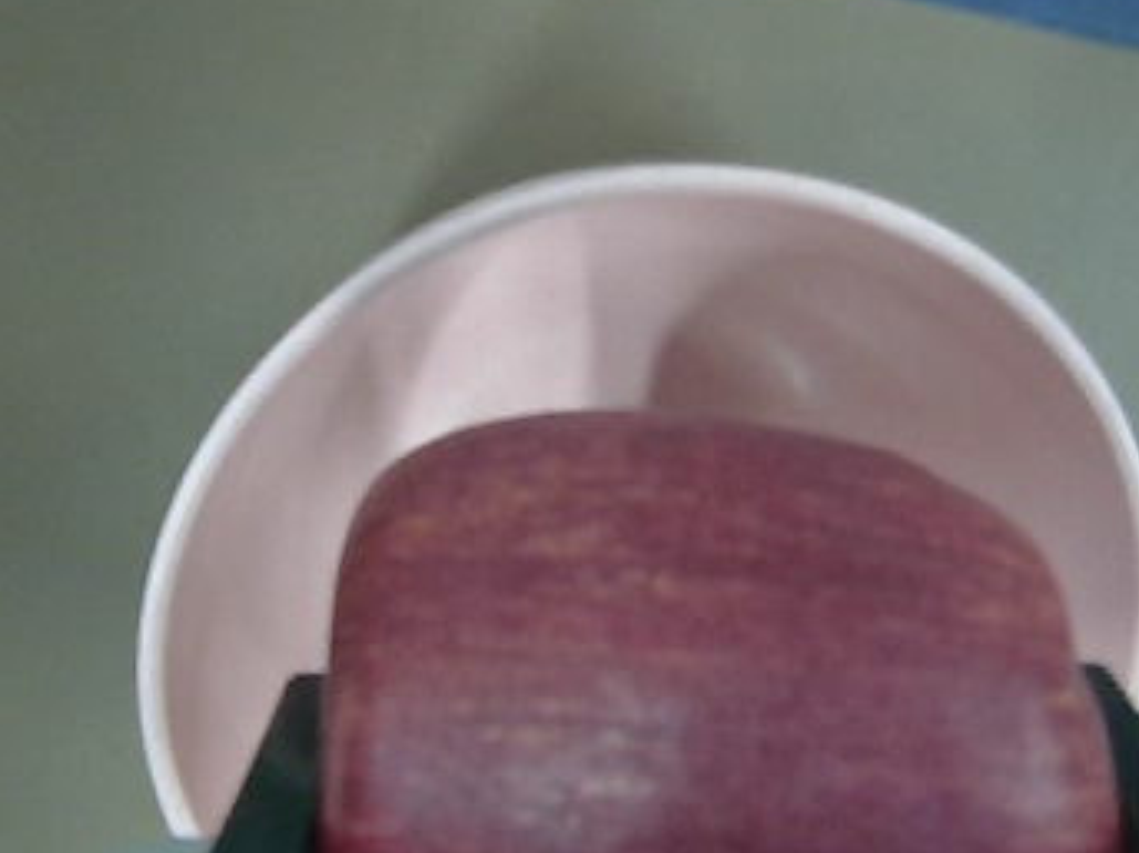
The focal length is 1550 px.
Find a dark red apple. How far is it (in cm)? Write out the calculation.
Pixel: (722, 808)
Edge pixels: (323, 793), (1110, 793)
Span in pixels = 1110 - 323 = 787 px
True span ≈ 6.2 cm
Depth = focal length × true span / span in pixels = 1550 × 6.2 / 787 = 12.2 cm
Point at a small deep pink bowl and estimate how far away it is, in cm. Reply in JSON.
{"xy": [675, 287], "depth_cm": 21.8}
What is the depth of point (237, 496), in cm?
19.2
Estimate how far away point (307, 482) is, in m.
0.21
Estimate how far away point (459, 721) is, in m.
0.12
